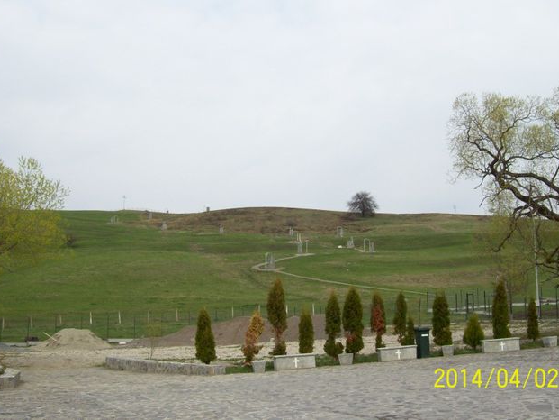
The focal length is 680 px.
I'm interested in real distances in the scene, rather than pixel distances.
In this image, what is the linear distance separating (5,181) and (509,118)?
24.3 m

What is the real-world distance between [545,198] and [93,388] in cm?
2215

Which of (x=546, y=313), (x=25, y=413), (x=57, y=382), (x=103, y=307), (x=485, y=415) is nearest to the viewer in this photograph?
(x=485, y=415)

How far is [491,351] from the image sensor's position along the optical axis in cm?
2691

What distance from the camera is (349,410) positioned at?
45.4 ft

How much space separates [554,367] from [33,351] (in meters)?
30.3

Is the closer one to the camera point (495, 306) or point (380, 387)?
point (380, 387)

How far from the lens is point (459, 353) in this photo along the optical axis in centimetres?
2731

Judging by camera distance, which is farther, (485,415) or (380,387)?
(380,387)

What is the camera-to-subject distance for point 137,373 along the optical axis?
26251mm

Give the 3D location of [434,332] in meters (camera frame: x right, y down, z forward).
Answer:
(6.31, 4.97, 27.49)

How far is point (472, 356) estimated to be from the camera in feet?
83.7

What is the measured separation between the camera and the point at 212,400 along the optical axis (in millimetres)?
16321

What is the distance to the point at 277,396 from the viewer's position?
16799 millimetres

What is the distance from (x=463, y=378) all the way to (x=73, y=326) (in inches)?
1641

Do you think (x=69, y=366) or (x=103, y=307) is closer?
(x=69, y=366)

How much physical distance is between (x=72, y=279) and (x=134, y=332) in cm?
3103

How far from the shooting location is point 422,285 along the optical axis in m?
77.0

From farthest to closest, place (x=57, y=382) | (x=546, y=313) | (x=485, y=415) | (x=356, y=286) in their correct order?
(x=356, y=286)
(x=546, y=313)
(x=57, y=382)
(x=485, y=415)

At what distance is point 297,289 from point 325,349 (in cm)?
4730

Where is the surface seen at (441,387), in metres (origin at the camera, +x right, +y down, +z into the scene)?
(4.05, 4.42, 16.85)

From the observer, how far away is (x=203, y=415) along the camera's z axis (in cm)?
1402

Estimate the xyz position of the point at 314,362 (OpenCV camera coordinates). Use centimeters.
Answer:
(131, 567, 2512)
